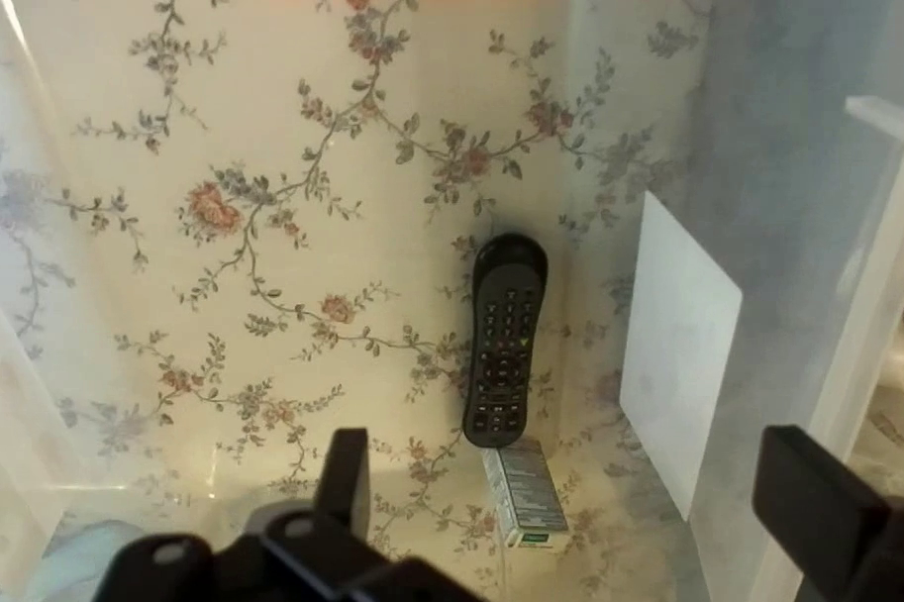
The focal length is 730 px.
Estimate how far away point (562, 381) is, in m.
0.58
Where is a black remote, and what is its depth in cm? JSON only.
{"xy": [509, 273], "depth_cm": 48.8}
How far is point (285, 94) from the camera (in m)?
0.44
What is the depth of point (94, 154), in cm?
44.6
